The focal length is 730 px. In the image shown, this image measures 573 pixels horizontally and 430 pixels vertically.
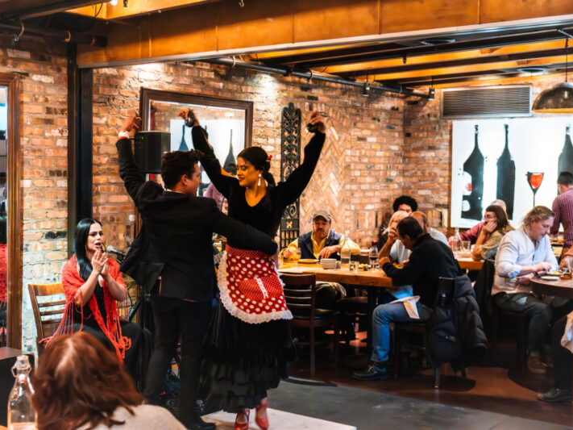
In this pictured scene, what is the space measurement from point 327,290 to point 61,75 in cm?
300

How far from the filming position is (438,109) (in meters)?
10.7

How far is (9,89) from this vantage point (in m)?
5.76

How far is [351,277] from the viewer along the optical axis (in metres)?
6.09

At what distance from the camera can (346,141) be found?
9.76 meters

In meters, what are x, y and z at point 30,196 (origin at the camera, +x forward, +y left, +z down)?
(5.92, 2.06, -0.15)

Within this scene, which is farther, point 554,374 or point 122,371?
point 554,374

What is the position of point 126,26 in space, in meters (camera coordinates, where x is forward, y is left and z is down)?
(5.79, 1.26, -1.49)

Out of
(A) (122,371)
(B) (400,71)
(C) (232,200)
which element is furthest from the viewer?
(B) (400,71)

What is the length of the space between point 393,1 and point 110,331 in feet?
8.68

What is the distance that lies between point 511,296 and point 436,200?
14.9 feet

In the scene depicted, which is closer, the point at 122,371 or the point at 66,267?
the point at 122,371

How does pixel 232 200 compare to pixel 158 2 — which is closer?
pixel 232 200

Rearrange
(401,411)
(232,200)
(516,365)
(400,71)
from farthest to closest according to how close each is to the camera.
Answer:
(400,71), (516,365), (401,411), (232,200)

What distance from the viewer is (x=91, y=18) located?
5.69m

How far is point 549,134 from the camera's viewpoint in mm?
9734

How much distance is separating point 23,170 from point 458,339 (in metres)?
3.67

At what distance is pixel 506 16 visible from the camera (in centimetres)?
401

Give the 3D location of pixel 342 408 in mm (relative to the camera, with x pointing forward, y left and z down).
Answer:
(5089, -393, 1346)

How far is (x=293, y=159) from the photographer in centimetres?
889

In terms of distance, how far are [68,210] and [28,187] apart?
1.41 ft

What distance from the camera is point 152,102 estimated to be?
22.8ft

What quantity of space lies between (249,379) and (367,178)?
6566 mm
